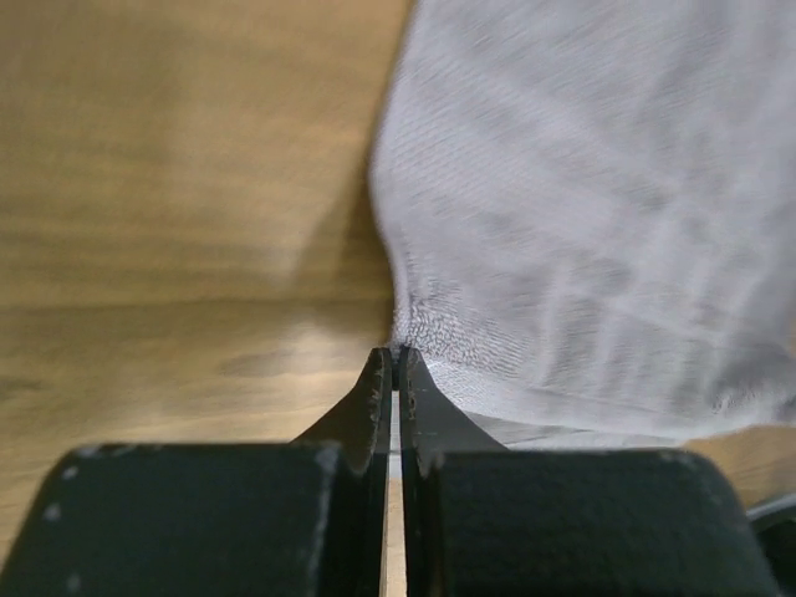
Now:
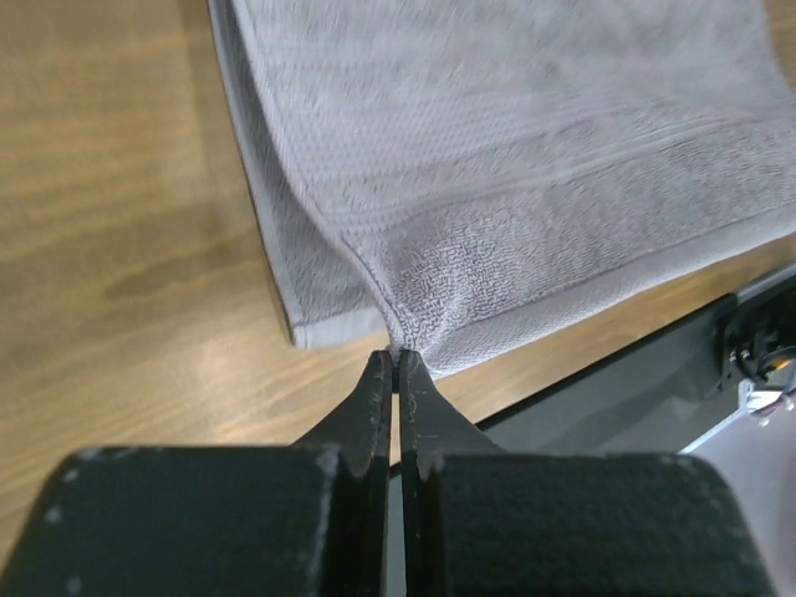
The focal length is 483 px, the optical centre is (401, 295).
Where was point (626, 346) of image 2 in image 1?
hidden
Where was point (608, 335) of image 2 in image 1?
hidden
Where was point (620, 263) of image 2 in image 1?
hidden
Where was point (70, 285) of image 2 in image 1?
[191, 348]
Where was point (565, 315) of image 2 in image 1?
hidden
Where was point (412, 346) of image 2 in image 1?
moved
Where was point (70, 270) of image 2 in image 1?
[198, 332]
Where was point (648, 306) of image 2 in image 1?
hidden
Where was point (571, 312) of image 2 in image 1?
hidden
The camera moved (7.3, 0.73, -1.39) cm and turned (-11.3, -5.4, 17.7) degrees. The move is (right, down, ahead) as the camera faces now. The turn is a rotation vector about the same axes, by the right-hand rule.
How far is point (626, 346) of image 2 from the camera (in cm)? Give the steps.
In image 1: hidden, so can't triangulate
Estimated depth ≈ 34.8 cm
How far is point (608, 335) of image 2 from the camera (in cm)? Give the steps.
In image 1: hidden, so can't triangulate
Estimated depth ≈ 33.4 cm
